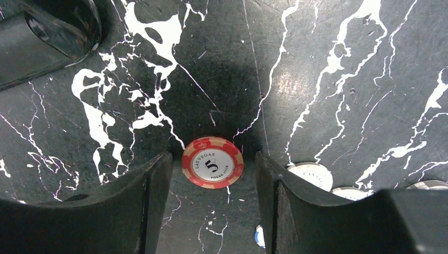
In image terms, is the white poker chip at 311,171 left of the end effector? No.
